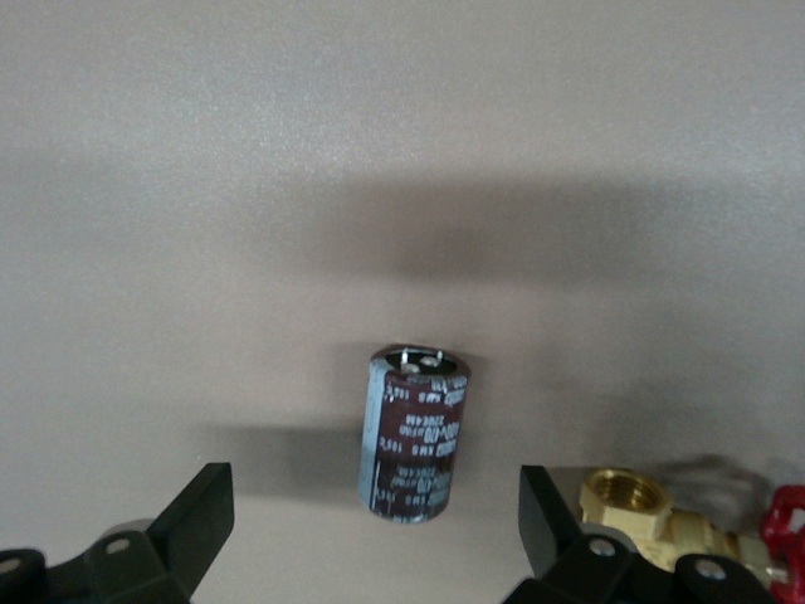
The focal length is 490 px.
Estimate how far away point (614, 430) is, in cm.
16.3
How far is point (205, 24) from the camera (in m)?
0.141
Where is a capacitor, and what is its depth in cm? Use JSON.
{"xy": [415, 433], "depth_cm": 13.7}
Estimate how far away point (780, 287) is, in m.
0.150
